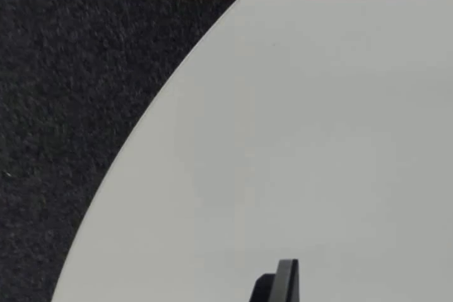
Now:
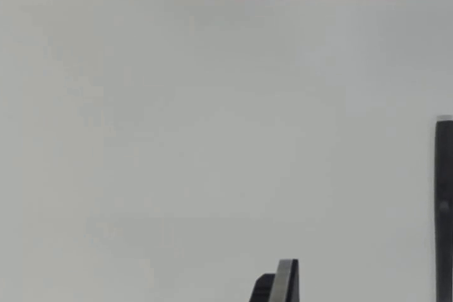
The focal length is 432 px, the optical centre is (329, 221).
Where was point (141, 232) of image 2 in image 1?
[248, 282]
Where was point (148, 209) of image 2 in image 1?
[252, 265]
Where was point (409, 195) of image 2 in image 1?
out of view
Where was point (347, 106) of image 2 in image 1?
[397, 171]
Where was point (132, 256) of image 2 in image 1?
[242, 300]
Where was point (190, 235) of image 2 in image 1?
hidden
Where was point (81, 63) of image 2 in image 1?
[195, 164]
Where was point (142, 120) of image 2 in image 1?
[242, 199]
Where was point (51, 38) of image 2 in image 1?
[173, 148]
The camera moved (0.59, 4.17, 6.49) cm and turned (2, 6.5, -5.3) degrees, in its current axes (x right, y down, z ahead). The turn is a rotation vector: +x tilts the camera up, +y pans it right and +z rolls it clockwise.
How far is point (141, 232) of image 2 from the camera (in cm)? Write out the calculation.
Match in image 1: (248, 282)
Lens distortion: small
Corrected for the turn = (248, 282) rotated by (-2, -6.5, 5.3) degrees = (189, 289)
Parallax in y = 289 - 232 = 57 px
Pixels from centre = 289 - 221 = 68 px
Depth = (focal length · move down - pixels from centre · move ahead) / parallax = (432 · 4.17 - 68 · 6.49) / 57 = (1801.44 - 441.32) / 57 = 1360.12 / 57 = 23.9 cm
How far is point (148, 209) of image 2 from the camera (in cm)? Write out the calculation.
Match in image 1: (252, 265)
Lens distortion: small
Corrected for the turn = (252, 265) rotated by (-2, -6.5, 5.3) degrees = (195, 272)
Parallax in y = 272 - 209 = 63 px
Pixels from centre = 272 - 221 = 51 px
Depth = (focal length · move down - pixels from centre · move ahead) / parallax = (432 · 4.17 - 51 · 6.49) / 63 = (1801.44 - 330.99) / 63 = 1470.45 / 63 = 23.3 cm
